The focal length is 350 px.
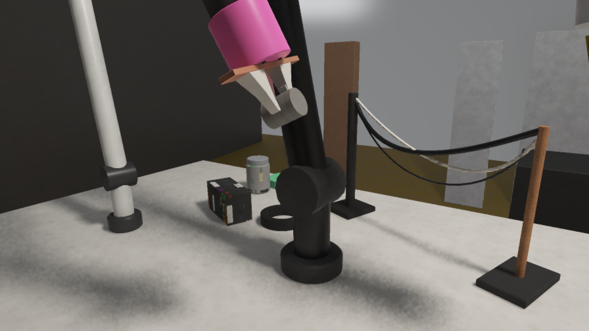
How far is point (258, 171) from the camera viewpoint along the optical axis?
1021 millimetres

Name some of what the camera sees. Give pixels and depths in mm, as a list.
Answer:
- jar (258, 174): 1024 mm
- box (229, 201): 820 mm
- cylinder (288, 108): 360 mm

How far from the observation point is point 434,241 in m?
0.75

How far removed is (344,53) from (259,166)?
200.6 centimetres

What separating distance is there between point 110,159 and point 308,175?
1.580ft

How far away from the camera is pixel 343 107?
2.86 m

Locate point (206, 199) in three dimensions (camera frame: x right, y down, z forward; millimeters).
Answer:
(-252, 96, 1009)

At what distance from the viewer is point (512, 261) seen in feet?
2.08

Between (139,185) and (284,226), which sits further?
(139,185)

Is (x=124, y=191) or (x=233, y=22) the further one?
(x=124, y=191)

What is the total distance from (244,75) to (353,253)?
47.8cm

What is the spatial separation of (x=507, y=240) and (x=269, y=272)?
0.51 meters

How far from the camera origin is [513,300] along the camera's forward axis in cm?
54.2

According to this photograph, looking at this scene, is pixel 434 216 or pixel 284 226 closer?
pixel 284 226

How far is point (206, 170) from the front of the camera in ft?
4.29

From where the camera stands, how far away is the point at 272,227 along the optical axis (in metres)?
0.80

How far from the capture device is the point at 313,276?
1.945 feet

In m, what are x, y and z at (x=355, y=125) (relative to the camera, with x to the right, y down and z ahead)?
(0.147, -0.097, 0.849)
